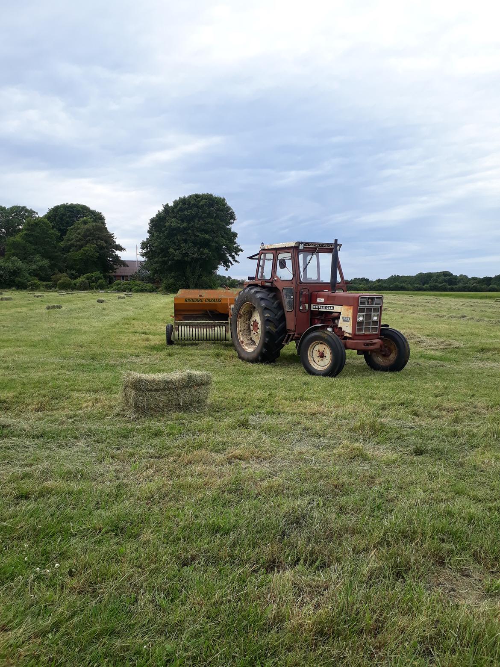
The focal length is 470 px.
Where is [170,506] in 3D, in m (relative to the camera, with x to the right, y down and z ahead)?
(-0.52, 1.13, 3.10)

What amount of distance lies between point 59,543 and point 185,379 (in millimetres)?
2796

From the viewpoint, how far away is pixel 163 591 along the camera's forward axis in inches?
90.3

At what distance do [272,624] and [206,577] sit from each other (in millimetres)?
407

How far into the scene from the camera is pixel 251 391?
6.43m

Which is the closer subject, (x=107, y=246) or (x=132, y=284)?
(x=132, y=284)

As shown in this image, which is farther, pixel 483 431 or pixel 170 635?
pixel 483 431

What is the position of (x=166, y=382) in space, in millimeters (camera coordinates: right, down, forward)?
(-925, 540, 5246)

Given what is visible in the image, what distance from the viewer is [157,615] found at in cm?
213

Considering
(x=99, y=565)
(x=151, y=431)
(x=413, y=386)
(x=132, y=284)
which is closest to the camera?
(x=99, y=565)

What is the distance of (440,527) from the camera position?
114 inches

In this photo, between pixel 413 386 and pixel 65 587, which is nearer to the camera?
pixel 65 587

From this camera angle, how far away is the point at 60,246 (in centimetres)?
5659

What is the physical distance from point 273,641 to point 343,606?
0.40 m

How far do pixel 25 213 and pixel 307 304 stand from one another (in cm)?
6798

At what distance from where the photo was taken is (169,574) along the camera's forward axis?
2396 millimetres

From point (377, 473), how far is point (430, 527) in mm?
858

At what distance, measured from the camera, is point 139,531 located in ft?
9.14

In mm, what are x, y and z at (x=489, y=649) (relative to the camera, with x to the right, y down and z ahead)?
(1026, 1349, 2016)

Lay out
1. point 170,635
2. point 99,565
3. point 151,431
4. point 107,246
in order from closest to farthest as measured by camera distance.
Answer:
point 170,635
point 99,565
point 151,431
point 107,246

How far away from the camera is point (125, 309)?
21.2m

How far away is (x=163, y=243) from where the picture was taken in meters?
43.9

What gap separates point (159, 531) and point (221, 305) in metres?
9.25
